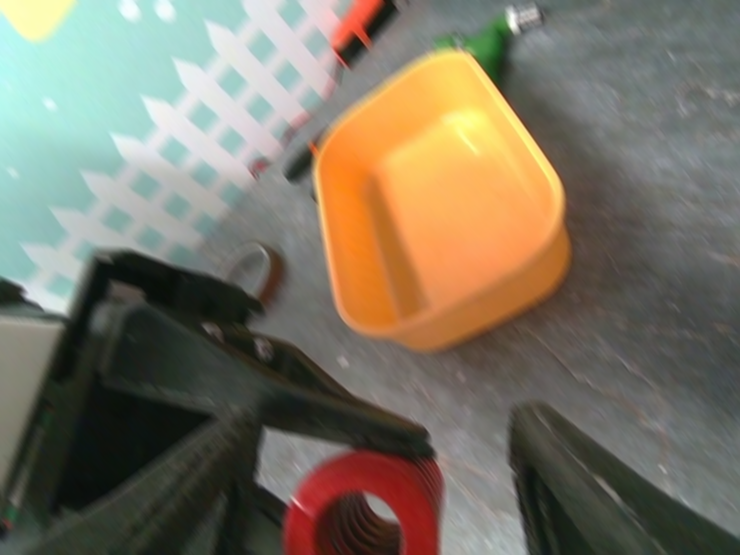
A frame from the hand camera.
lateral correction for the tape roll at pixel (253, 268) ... Left 5in.
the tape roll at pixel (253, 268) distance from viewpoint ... 20in.
